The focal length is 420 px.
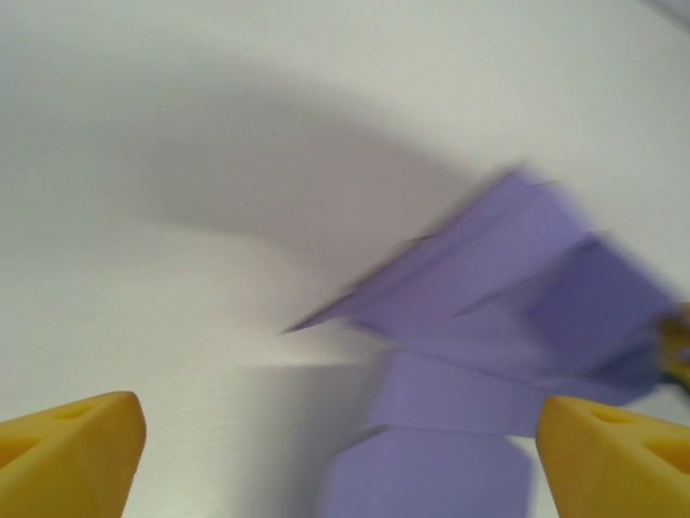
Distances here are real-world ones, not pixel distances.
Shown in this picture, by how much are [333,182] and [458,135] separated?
0.13 meters

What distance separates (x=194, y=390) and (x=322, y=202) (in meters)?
0.13

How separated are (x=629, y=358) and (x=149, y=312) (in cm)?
24.1

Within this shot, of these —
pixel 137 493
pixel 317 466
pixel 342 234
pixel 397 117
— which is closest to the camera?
pixel 137 493

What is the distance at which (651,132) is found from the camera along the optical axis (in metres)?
0.49

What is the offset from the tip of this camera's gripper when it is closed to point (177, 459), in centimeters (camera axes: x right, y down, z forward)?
(-8.1, 6.1, 10.8)

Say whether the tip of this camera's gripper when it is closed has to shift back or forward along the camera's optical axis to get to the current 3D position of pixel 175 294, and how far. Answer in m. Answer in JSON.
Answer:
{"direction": "forward", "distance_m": 0.121}

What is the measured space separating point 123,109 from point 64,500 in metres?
0.20

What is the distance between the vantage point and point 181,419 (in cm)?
20.6

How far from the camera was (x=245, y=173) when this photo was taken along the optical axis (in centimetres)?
24.2

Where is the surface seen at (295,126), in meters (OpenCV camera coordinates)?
(-0.028, -0.082, 0.263)

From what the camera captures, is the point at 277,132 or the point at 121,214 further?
the point at 277,132

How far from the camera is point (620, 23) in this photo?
496 mm

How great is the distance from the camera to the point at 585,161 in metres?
0.42

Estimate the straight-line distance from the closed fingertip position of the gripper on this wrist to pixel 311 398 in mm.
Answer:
155

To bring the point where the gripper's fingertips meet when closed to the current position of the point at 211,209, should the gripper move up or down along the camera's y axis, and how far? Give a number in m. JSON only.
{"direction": "up", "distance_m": 0.061}

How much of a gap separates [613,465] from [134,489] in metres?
0.20

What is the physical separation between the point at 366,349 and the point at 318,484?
0.263 ft

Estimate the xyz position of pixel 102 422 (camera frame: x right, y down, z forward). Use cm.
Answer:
(-4.5, 3.1, 7.9)

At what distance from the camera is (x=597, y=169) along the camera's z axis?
42.8cm

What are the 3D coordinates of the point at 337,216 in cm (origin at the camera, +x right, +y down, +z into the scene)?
(-0.2, -2.7, 26.8)

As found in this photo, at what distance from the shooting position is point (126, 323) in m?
0.20

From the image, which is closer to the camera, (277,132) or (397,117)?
(277,132)

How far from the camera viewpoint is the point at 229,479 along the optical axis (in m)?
0.21

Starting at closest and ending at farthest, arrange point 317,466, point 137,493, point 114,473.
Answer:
point 114,473
point 137,493
point 317,466

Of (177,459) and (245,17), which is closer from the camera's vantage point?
(177,459)

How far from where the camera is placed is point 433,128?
322 millimetres
